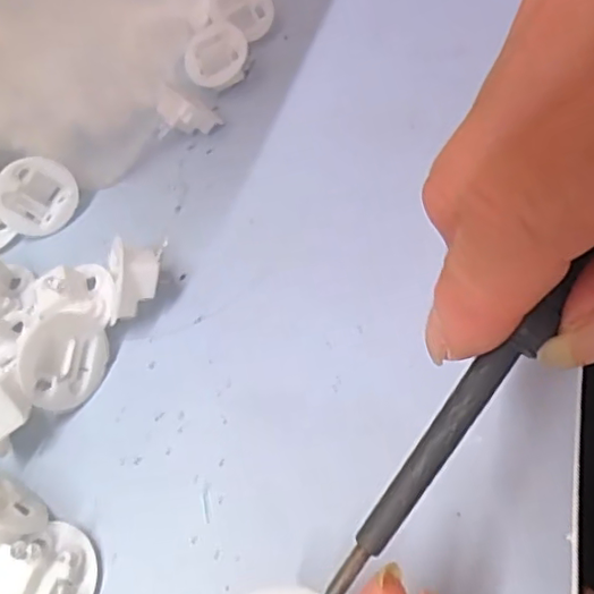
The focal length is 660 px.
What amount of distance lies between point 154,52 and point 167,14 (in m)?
0.020

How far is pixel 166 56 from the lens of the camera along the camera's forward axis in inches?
12.16

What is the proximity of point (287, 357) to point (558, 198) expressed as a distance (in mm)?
145

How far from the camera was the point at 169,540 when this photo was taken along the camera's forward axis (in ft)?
0.701

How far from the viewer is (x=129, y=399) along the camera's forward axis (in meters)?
0.239

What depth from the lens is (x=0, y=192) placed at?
266 millimetres

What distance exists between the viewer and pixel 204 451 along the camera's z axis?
0.741ft

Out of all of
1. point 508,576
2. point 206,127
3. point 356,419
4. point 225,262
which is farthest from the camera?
point 206,127

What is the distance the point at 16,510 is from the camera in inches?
8.41

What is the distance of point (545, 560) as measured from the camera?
199 millimetres

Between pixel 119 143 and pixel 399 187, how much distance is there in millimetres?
130

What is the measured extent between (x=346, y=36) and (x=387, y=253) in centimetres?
13.8

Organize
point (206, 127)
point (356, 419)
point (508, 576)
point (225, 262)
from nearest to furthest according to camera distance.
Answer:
point (508, 576) → point (356, 419) → point (225, 262) → point (206, 127)

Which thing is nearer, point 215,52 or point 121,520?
point 121,520

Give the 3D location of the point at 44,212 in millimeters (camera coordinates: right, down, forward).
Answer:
(-109, -37, 281)

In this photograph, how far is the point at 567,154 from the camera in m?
0.104

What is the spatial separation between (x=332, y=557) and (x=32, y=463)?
104mm

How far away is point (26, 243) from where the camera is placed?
0.910ft

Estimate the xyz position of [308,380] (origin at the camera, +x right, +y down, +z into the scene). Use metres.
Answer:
(0.004, 0.028, 0.233)

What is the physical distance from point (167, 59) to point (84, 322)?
144 millimetres

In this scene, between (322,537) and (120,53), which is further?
(120,53)

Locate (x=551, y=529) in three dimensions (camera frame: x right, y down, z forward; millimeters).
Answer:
(74, 66, 202)

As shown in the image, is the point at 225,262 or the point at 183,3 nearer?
the point at 225,262
